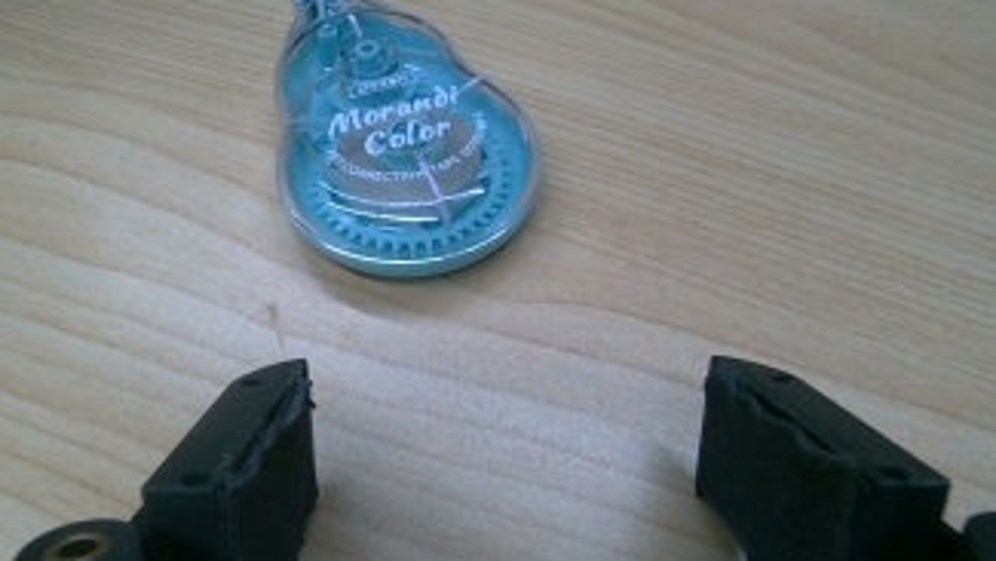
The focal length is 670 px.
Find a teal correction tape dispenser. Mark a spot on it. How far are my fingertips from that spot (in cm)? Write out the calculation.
Where the fingertips would meet: at (502, 394), depth ≈ 11.2 cm
Teal correction tape dispenser: at (406, 157), depth ≈ 12.7 cm
Ahead = object depth - fingertip depth = 12.7 - 11.2 = 1.5 cm
Right of the fingertips ≈ -1.7 cm
Down from the fingertips ≈ -4.4 cm
Total distance = √(ahead² + right² + down²) = √(1.5² + (-1.7)² + (-4.4)²) = 4.9 cm
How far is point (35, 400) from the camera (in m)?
0.116
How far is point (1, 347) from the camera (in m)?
0.122
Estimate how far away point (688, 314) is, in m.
0.125
